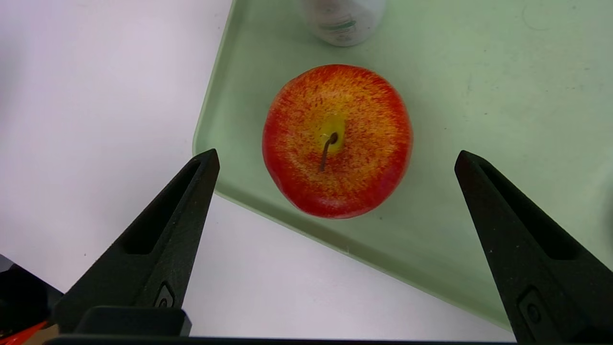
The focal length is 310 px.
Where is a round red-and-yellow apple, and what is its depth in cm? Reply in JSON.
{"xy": [337, 140], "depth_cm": 14.6}
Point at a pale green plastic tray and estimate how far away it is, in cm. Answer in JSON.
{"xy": [496, 67], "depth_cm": 18.1}
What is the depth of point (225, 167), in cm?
23.3
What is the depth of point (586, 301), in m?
0.066
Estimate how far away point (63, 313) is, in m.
0.063
